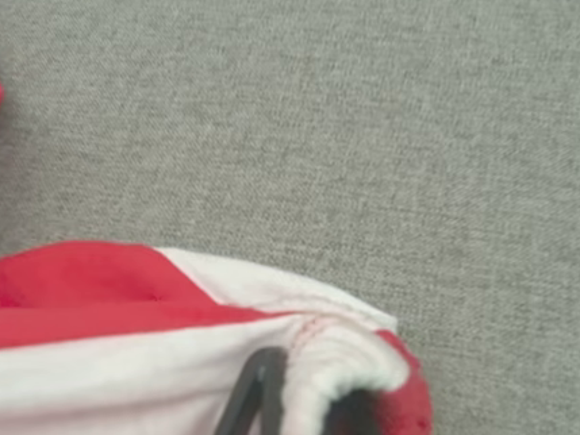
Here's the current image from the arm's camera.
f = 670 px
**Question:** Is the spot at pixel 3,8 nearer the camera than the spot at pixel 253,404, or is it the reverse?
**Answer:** The nearer to the camera, of the spot at pixel 3,8 and the spot at pixel 253,404, is the spot at pixel 253,404.

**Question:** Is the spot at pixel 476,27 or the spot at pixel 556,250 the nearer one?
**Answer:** Between the spot at pixel 476,27 and the spot at pixel 556,250, the one more in the foreground is the spot at pixel 556,250.

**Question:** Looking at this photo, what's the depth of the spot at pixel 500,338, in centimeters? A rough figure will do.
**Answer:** The photo places the spot at pixel 500,338 at a depth of 13 cm.

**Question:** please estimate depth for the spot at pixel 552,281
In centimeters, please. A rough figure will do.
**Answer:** The spot at pixel 552,281 lies at roughly 14 cm from the camera.

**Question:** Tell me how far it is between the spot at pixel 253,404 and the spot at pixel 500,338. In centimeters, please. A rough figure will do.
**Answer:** The spot at pixel 500,338 lies at a distance from the spot at pixel 253,404 of about 6 cm.

